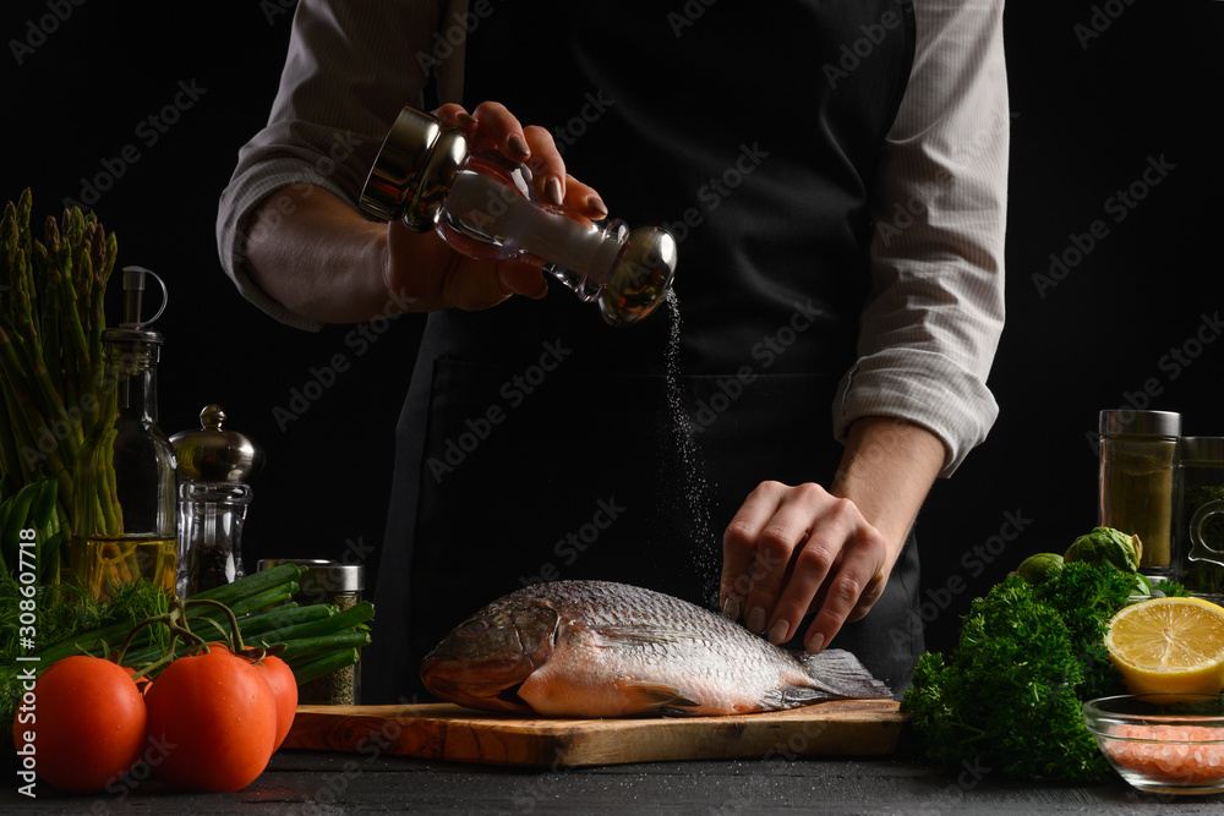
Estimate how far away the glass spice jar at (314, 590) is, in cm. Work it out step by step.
Opposite edges: (310, 559), (310, 703)
Actual size ≈ 10.3 cm
Size in the image = 703 − 559 = 144 px
Focal length ≈ 2810 px
Depth = focal length × actual size / size in the image = 2810 × 10.3 / 144 = 201.0 cm
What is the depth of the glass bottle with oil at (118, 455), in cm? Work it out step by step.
Opposite edges: (124, 268), (124, 585)
Actual size ≈ 22.7 cm
Size in the image = 585 − 268 = 317 px
Depth = focal length × actual size / size in the image = 2810 × 22.7 / 317 = 201.2 cm
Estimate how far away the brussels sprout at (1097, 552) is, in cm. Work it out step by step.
Opposite edges: (1067, 549), (1140, 560)
Actual size ≈ 5.2 cm
Size in the image = √((1140 − 1067)² + (560 − 549)²) = 74 px
Depth = focal length × actual size / size in the image = 2810 × 5.2 / 74 = 197.5 cm
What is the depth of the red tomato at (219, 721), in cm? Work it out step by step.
Opposite edges: (213, 650), (213, 791)
Actual size ≈ 8.8 cm
Size in the image = 791 − 650 = 141 px
Depth = focal length × actual size / size in the image = 2810 × 8.8 / 141 = 175.4 cm
